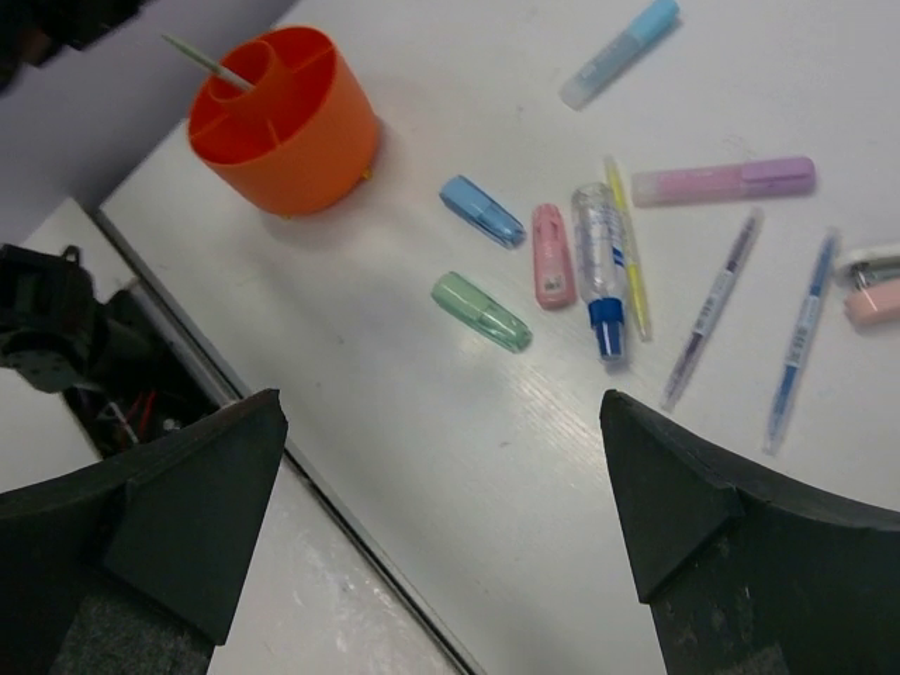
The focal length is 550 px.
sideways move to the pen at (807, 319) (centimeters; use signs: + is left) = -22
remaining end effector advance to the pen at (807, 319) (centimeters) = 14
